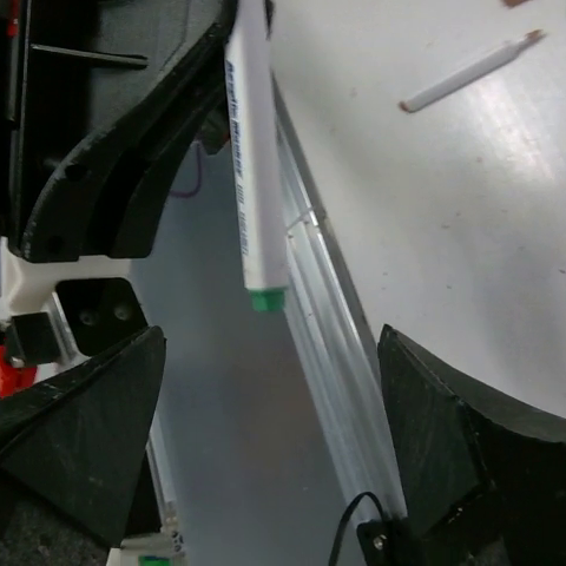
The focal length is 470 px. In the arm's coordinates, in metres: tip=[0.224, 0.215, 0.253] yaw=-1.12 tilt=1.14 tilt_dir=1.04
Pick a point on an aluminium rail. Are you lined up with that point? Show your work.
Aluminium rail: at (330, 342)
Spot straight below the gripper: (563, 304)
Error right in the image: about -0.217 m
Error up in the image: about -0.052 m
Image right, in the arm's axes = (cos(yaw), sin(yaw)) = (cos(-1.12), sin(-1.12)) = (0.436, -0.900)
Image up, in the arm's axes = (-sin(yaw), cos(yaw)) = (0.900, 0.436)
Move = error right * image right + error up * image up = -0.217 * (0.436, -0.900) + (-0.052) * (0.900, 0.436) = (-0.141, 0.173) m
Target = tip + move = (0.224, 0.215) + (-0.141, 0.173) = (0.083, 0.388) m
Length of the move = sqrt((-0.141)^2 + 0.173^2) = 0.223 m
Lined up (within 0.02 m)? 0.223 >= 0.02, so no
